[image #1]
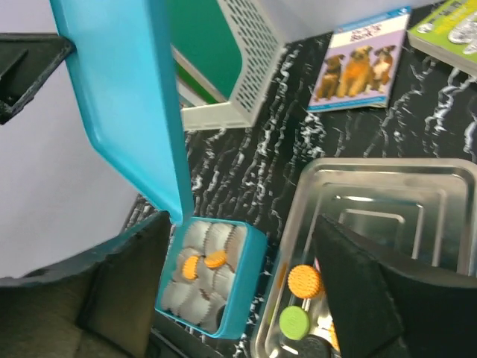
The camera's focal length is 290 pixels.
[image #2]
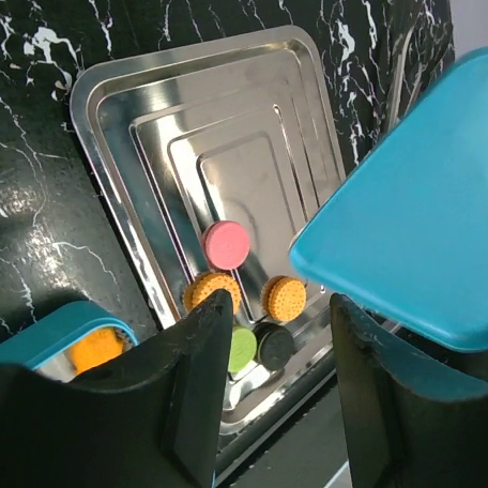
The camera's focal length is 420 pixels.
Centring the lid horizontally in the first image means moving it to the right.
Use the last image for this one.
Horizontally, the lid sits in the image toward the right.
